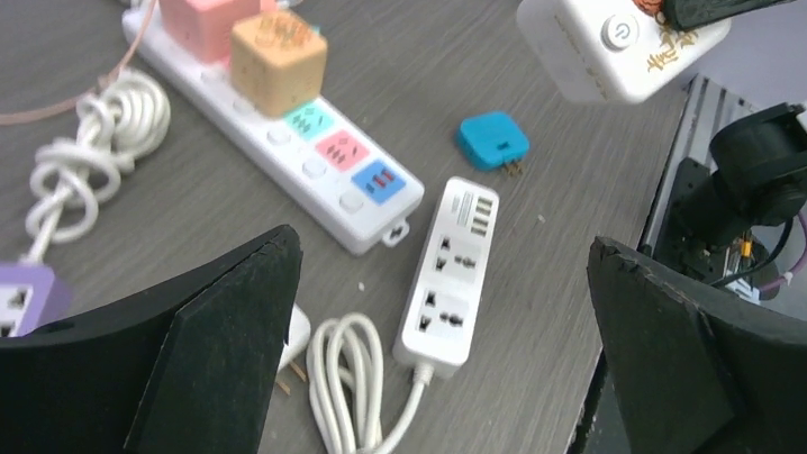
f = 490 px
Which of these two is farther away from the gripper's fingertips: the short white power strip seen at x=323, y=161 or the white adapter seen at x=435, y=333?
the short white power strip
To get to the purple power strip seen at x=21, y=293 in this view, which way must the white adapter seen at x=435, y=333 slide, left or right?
left
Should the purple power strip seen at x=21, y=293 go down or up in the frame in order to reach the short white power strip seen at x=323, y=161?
up
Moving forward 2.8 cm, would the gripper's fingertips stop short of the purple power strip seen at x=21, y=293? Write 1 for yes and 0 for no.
1
